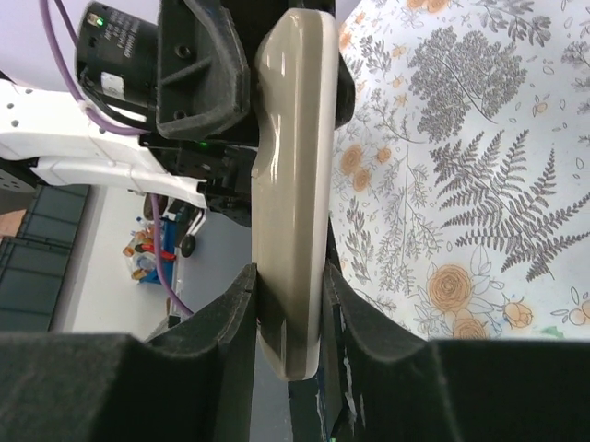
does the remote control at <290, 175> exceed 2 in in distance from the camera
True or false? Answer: true
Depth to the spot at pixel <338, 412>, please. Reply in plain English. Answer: Approximately 3.2 in.
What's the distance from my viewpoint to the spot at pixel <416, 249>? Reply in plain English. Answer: Close to 13.3 in.
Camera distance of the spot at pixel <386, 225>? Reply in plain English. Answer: Somewhere near 14.9 in.
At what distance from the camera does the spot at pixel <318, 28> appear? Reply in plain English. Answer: Roughly 4.0 in.
